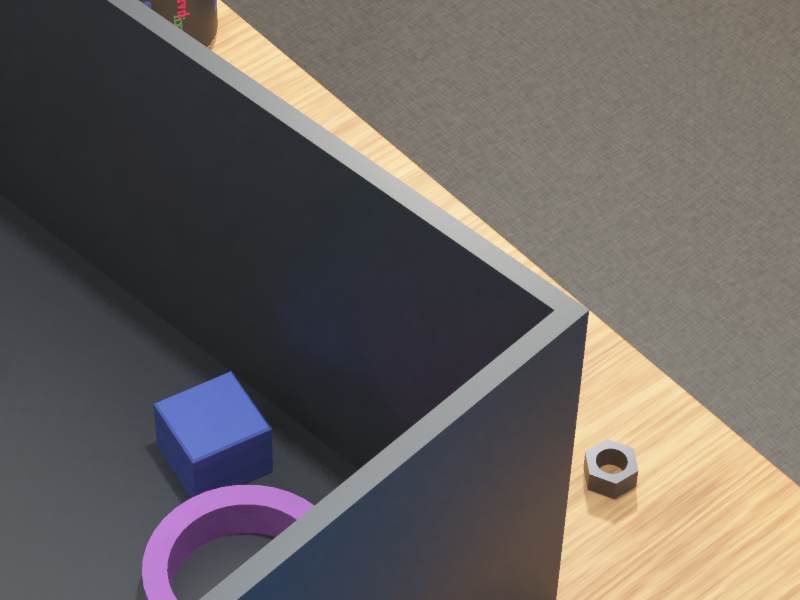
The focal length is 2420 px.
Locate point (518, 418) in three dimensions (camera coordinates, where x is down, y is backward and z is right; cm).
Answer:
(5.2, -105.4, 5.2)

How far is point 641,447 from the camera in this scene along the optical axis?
127.9 centimetres

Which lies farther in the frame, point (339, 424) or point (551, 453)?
point (339, 424)

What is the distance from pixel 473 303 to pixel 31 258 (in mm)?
359

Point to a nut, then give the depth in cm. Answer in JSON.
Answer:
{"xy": [615, 458], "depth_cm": 126.6}

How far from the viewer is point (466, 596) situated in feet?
3.671

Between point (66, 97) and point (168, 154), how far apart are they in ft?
0.263

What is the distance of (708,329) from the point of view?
260.1cm

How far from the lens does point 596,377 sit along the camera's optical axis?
1.310 metres

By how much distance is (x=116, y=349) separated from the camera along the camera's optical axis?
51.72 inches

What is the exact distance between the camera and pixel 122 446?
1269 mm

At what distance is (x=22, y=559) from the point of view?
1.220 metres

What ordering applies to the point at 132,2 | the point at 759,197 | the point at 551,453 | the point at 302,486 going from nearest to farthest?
the point at 551,453
the point at 132,2
the point at 302,486
the point at 759,197

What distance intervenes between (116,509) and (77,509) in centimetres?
2.0

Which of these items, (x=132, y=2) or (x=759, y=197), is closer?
(x=132, y=2)

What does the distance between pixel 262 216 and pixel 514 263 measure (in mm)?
170

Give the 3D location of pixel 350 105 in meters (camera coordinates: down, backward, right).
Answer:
(-0.227, -2.824, -0.058)

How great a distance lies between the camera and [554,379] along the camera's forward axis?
106.0 centimetres
